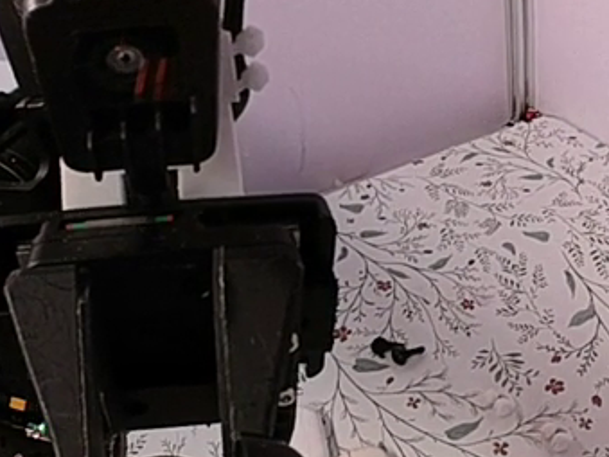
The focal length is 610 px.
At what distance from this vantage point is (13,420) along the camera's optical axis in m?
0.531

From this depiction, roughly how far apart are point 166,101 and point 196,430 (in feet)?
1.473

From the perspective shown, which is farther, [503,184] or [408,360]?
[503,184]

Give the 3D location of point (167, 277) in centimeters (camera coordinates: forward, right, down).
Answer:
(15.3, -3.5, 1.2)

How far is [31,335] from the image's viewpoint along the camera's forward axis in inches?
5.10

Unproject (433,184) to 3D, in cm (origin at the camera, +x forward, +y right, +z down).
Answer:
(75.8, 16.1, -5.6)

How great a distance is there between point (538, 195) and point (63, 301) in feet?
2.168

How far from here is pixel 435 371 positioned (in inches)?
20.61

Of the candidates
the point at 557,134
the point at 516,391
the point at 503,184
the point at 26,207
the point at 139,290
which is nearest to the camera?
the point at 139,290

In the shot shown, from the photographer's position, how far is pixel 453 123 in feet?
2.940

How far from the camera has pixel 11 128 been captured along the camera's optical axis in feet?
0.883

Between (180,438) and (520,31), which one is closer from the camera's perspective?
(180,438)

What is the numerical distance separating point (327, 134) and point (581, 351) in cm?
45.2

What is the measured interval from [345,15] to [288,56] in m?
0.091

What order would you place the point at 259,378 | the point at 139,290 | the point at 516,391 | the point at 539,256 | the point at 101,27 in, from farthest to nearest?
the point at 539,256, the point at 516,391, the point at 139,290, the point at 259,378, the point at 101,27

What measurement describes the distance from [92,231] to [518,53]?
83.7cm

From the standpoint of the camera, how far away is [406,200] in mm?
743

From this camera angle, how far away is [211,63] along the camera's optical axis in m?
0.112

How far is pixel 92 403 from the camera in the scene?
0.121m

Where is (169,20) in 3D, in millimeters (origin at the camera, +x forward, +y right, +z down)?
(102, -23, -37)

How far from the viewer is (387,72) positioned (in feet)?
2.665

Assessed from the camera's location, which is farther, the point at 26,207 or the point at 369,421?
the point at 369,421

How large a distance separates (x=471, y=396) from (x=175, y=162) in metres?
0.429
